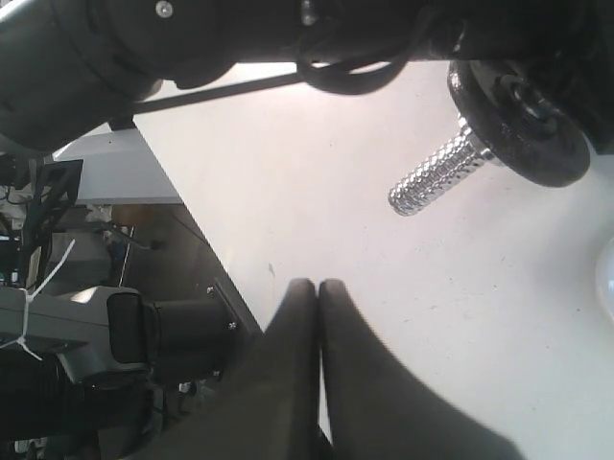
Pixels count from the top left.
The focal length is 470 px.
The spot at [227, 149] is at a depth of 635 millimeters.
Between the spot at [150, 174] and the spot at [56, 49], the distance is 1271 millimeters.
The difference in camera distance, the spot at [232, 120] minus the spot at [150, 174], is -775 millimeters.
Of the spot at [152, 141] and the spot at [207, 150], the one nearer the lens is the spot at [207, 150].
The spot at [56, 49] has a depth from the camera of 186 millimeters.
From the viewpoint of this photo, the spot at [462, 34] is 197 millimeters away.
